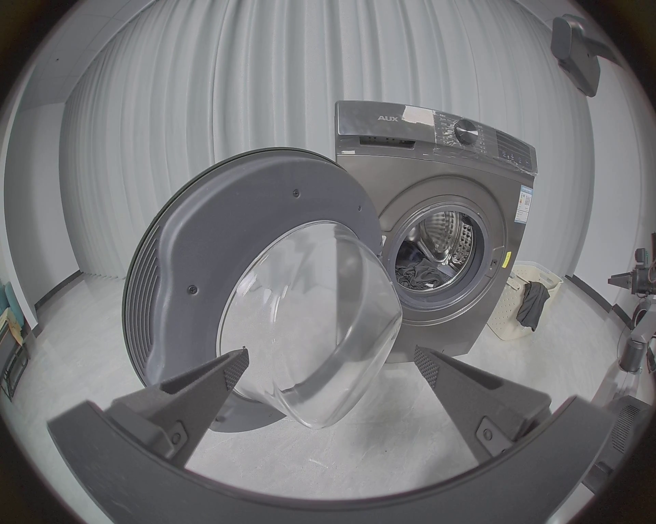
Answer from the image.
**Between point (445, 250) and point (208, 328), which is at greater depth?**
Point (445, 250) is farther.

**Please tell me the depth of the open door at (260, 273) as seen from the camera. A rough figure will do.**
Estimated at 16 centimeters.

**Please tell me the depth of point (230, 334) as seen from the camera. A rough figure will do.**
Looks like 14 centimeters.

**Along the viewing direction, how far away is point (439, 344)? A rough figure will do.**
About 57 centimeters.

**What's the straight distance from the open door at (260, 273) over to point (200, 157)? A rough figure will do.**
Approximately 102 centimeters.

**If I'm looking through this camera, how far away is point (200, 157)? A rough figure will do.**
Somewhere near 73 centimeters.

